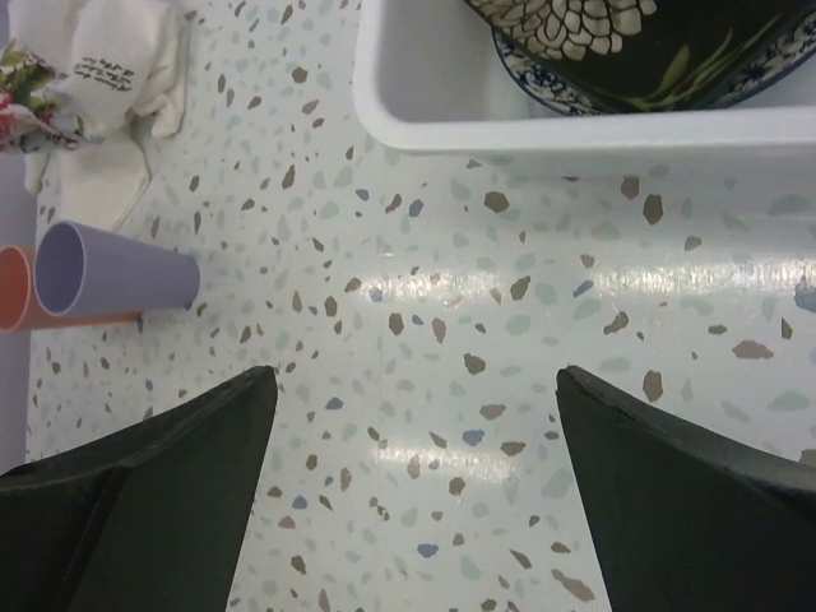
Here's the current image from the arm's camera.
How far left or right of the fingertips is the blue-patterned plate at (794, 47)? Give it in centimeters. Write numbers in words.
Right: nineteen centimetres.
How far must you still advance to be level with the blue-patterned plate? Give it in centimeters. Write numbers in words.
Eighteen centimetres.
